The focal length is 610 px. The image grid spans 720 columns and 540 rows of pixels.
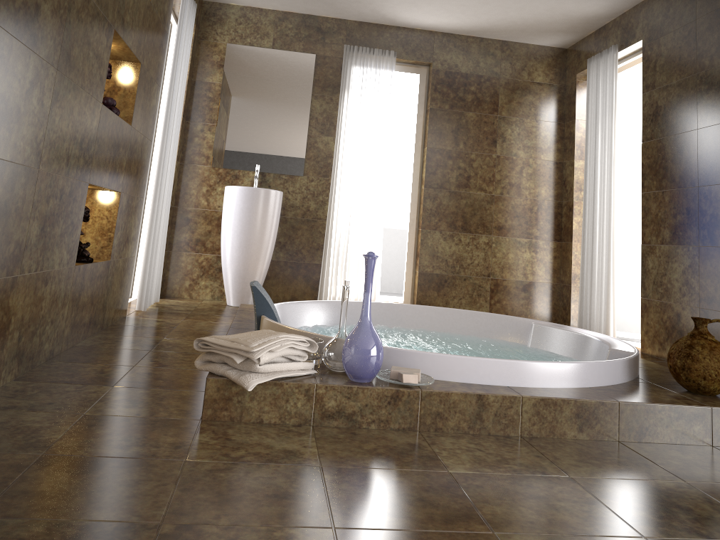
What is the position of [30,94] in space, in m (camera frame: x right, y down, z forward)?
(-1.06, -0.56, 1.91)

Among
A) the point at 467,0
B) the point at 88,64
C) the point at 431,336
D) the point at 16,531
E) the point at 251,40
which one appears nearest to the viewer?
the point at 16,531

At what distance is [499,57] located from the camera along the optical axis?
210 inches

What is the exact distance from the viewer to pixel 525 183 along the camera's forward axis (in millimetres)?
5433

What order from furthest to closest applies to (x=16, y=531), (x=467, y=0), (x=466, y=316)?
(x=467, y=0) > (x=466, y=316) > (x=16, y=531)

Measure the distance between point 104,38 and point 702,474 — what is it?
267 cm

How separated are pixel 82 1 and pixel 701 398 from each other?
107 inches

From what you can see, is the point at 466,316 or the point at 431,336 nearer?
the point at 431,336

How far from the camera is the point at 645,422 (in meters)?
2.19

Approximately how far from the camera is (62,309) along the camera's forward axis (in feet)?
8.65

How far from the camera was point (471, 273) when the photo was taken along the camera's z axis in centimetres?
540

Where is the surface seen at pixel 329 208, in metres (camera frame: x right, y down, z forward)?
(-0.26, -0.51, 5.16)

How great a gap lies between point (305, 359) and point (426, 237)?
10.9ft

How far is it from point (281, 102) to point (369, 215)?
1223mm

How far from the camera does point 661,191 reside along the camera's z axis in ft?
13.4

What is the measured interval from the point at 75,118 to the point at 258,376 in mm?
1277

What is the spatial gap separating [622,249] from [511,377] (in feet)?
11.3

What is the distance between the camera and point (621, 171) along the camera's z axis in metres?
5.18

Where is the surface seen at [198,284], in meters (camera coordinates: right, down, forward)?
(-1.29, 0.10, 5.10)

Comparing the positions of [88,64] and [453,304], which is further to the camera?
[453,304]

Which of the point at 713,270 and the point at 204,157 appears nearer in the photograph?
the point at 713,270

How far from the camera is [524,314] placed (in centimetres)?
549

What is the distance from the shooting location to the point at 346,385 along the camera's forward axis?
6.71 feet
